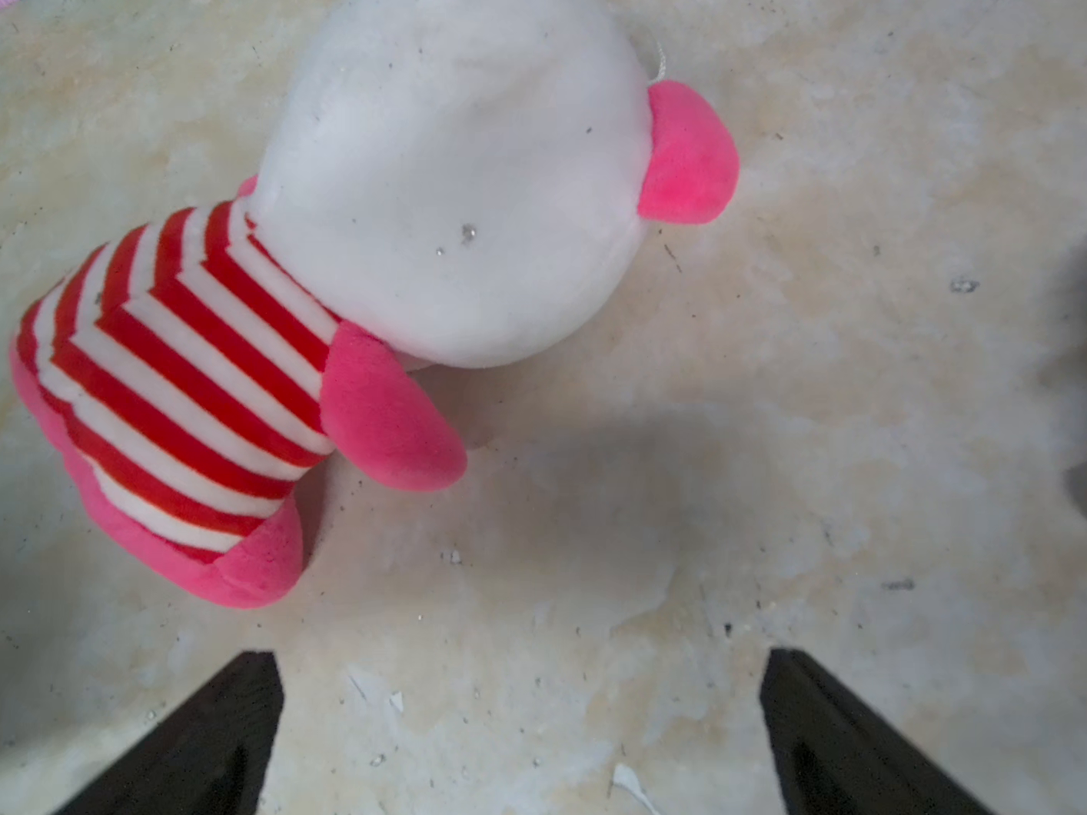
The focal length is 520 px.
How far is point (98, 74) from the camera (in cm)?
26.7
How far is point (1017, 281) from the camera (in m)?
0.152
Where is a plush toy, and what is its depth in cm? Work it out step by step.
Position in the image: (433, 228)
Endpoints: (107, 531), (613, 20)
Apparent size = √((613 − 107)² + (531 − 20)²) = 719 px
Actual size ≈ 17.1 cm
Distance from the camera = focal length × actual size / apparent size = 520 × 17.1 / 719 = 12.4 cm
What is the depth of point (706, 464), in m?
0.157
